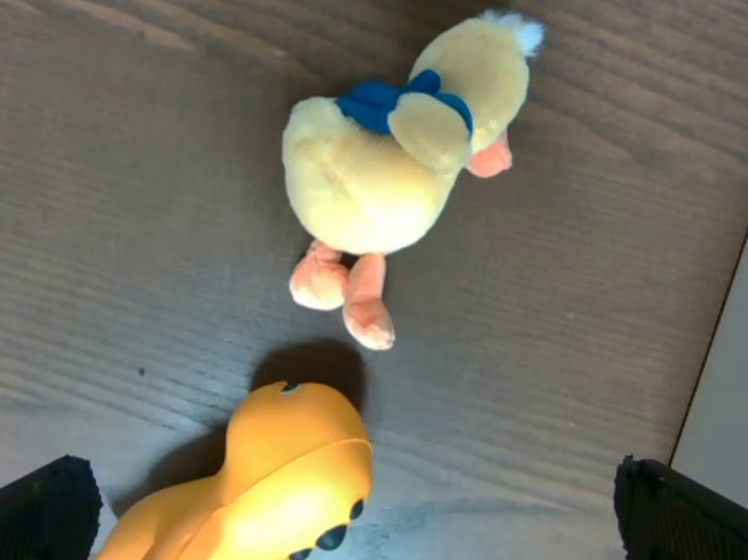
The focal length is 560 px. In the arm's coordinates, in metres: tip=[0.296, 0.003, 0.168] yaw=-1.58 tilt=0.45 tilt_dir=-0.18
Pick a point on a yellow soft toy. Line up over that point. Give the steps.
Yellow soft toy: pixel (384, 142)
Where the gripper would land: (321, 356)
Gap right in the picture ≈ 0.021 m
Gap up in the picture ≈ 0.088 m
Picture right, in the arm's axes = (cos(yaw), sin(yaw)) = (cos(-1.58), sin(-1.58)) = (-0.009, -1.000)
Picture up, in the arm's axes = (-sin(yaw), cos(yaw)) = (1.000, -0.009)
Move = gap right * picture right + gap up * picture up = 0.021 * (-0.009, -1.000) + 0.088 * (1.000, -0.009) = (0.088, -0.022) m
New position = tip + move = (0.296, 0.003) + (0.088, -0.022) = (0.384, -0.019) m
Distance to move = sqrt(0.088^2 + (-0.022)^2) = 0.091 m
Lined up before the move (within 0.02 m)? 0.091 >= 0.02, so no
